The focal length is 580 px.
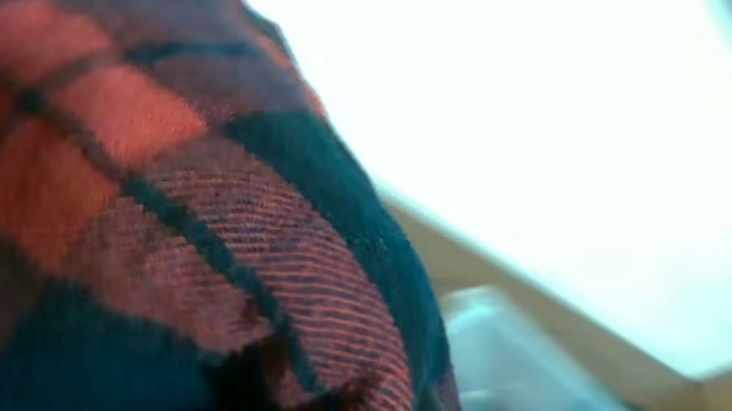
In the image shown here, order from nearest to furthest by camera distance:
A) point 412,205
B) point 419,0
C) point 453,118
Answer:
1. point 419,0
2. point 453,118
3. point 412,205

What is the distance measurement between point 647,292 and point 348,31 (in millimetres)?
660

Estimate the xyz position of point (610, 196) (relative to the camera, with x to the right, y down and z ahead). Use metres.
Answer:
(0.296, -0.011, 0.706)

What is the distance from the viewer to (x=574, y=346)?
84.8 cm

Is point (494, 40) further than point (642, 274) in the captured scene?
No

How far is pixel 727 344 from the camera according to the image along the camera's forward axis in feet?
3.480

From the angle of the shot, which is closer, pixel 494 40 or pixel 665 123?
pixel 494 40

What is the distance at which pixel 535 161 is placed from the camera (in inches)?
25.41

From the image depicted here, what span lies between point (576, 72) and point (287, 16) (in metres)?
0.280

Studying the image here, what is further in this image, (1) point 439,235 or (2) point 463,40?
(1) point 439,235

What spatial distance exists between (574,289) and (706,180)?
0.239 m

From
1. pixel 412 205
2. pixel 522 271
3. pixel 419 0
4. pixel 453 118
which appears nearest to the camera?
pixel 419 0

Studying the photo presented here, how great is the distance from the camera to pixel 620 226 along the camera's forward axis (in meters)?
0.757

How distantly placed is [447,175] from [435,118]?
0.284ft

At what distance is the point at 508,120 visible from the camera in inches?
23.43

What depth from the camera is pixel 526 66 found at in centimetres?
54.7

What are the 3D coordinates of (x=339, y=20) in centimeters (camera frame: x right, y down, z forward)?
(-2.3, -15.7, 48.9)

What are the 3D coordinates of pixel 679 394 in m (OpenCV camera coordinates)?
(0.600, 0.362, 1.113)

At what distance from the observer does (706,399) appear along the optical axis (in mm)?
1169

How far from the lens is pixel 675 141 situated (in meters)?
0.648

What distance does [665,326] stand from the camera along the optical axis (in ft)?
3.218

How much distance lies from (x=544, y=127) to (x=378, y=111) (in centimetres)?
17.9

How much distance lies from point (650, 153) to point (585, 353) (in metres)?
0.348
